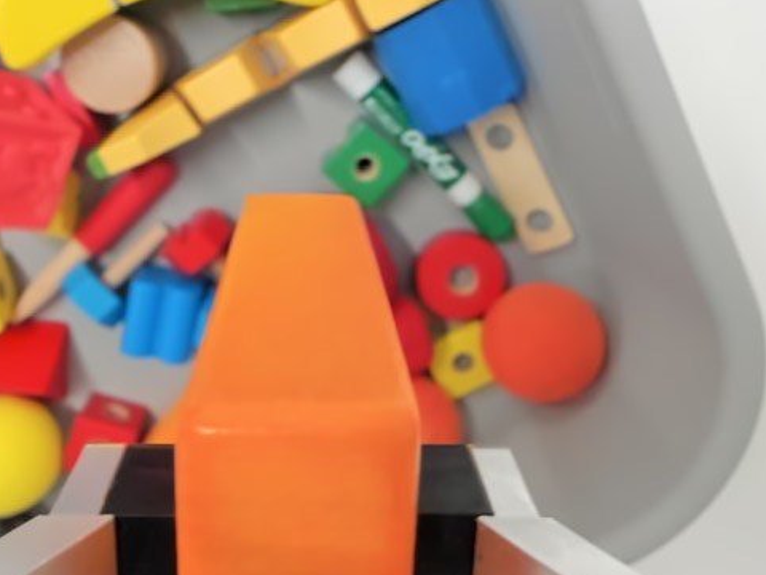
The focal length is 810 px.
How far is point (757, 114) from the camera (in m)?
0.419
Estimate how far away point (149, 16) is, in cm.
39.5
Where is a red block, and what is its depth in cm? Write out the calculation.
Position in the image: (110, 420)
Endpoints: (69, 436), (142, 407)
Size in the image = sqrt((142 - 69)^2 + (436 - 407)^2) = 79 px
Physical size: about 4.1 cm
Depth = focal length * physical size / size in the image = 810 * 4.1 / 79 = 42.0 cm
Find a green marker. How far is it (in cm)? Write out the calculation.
Position in the image: (358, 77)
Endpoints: (346, 63), (505, 238)
Size in the image = sqrt((505 - 346)^2 + (238 - 63)^2) = 236 px
Physical size: about 11.9 cm
Depth = focal length * physical size / size in the image = 810 * 11.9 / 236 = 40.8 cm
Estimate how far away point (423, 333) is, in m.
0.405
